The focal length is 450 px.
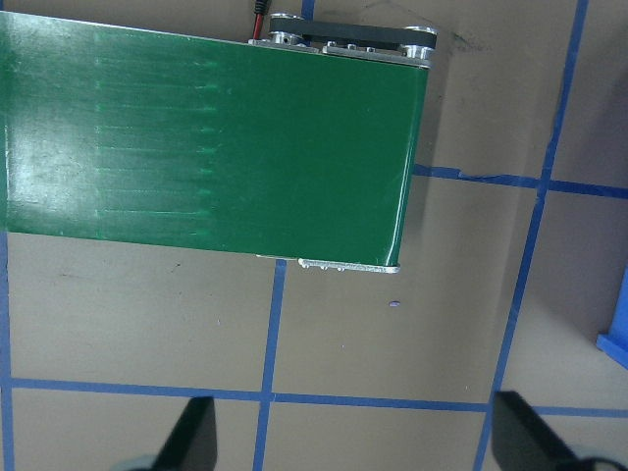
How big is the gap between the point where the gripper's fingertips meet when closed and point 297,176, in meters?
0.207

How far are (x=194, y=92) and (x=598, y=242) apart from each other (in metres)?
0.402

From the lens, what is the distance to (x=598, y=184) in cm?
43.5

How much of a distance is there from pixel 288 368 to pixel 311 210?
185 mm

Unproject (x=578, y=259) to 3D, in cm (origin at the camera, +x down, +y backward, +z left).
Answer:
(2.7, -45.1, -25.8)

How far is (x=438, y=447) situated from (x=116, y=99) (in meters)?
0.453

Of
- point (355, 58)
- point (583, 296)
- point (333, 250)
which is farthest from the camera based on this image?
point (583, 296)

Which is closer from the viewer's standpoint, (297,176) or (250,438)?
(297,176)

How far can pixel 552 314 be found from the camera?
462 millimetres

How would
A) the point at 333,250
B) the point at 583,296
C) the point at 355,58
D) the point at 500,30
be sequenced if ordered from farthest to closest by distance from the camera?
the point at 583,296
the point at 500,30
the point at 333,250
the point at 355,58

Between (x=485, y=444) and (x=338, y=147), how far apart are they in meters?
0.370

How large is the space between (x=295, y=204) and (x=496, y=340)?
0.267m

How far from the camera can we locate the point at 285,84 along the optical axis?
12.75 inches

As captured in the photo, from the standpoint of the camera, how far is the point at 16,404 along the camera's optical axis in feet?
1.409

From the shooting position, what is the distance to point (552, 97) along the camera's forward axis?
1.350 feet

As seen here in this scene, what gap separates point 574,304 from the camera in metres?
0.462

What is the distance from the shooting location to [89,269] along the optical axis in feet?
1.333

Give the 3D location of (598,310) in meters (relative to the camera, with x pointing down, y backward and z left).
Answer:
(0.080, -0.466, -0.287)

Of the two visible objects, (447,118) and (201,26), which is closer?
(201,26)

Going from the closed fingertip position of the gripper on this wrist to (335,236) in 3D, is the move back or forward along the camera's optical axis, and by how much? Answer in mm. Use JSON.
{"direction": "forward", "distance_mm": 189}

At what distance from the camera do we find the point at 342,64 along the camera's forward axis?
32.4 cm

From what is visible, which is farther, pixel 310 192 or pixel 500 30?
pixel 500 30

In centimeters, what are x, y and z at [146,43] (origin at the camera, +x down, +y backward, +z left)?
(-12.9, -31.0, 11.8)

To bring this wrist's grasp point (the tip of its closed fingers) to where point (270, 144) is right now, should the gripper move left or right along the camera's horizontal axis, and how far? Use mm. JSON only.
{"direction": "left", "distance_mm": 47}

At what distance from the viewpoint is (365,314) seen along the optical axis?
0.442 m

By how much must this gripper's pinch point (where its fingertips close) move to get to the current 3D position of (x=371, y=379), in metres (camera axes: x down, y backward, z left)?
(0.088, -0.299, -0.042)

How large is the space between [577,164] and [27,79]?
1.512 feet
